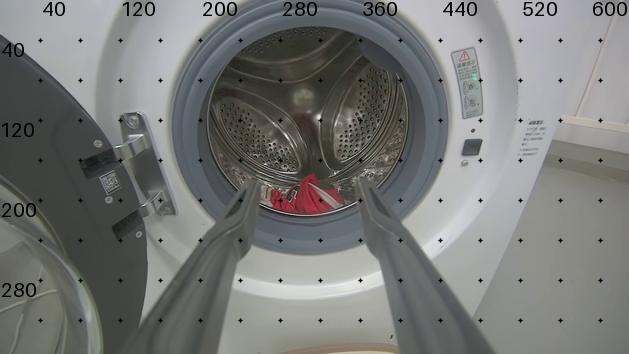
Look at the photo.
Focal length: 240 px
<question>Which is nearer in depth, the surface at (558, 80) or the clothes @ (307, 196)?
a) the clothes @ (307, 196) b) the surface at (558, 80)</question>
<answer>b)</answer>
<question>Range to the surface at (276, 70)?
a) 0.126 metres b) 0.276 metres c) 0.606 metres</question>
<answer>c)</answer>
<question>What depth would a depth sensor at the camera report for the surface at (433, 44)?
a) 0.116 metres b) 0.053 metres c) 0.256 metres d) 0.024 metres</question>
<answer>c)</answer>
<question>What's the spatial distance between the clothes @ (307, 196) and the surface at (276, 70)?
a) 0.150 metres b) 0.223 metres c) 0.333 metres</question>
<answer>c)</answer>
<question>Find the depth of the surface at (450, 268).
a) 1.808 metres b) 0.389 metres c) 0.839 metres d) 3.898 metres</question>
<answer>b)</answer>
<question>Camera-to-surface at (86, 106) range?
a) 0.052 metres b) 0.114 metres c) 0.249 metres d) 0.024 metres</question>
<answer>c)</answer>
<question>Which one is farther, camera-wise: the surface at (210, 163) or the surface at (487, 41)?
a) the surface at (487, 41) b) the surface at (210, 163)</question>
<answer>b)</answer>
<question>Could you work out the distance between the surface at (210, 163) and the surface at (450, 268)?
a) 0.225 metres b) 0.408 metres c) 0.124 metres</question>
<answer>b)</answer>
